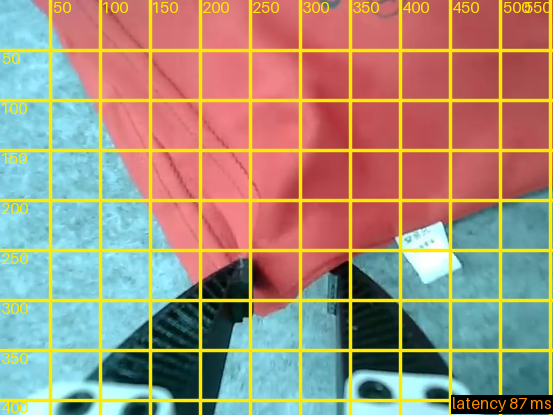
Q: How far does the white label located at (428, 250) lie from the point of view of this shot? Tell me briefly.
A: 14.0 cm or so.
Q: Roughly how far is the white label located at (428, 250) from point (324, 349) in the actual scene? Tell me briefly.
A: About 5.7 cm.
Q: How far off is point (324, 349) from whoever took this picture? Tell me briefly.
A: Close to 15.8 cm.
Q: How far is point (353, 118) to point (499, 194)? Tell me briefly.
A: Best guess: 5.5 cm.
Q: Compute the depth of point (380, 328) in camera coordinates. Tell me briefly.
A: Roughly 9.4 cm from the viewpoint.
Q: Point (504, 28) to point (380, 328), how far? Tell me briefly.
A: roughly 10.1 cm
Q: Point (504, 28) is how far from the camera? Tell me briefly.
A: 12.3 cm, roughly.
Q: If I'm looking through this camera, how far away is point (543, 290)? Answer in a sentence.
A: It's roughly 14.1 cm from the lens.
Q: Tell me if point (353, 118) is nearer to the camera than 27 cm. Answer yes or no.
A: yes
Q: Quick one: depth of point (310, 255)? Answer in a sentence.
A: It's about 13.3 cm away.
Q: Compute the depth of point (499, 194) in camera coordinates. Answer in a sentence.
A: I'd say 13.3 cm.
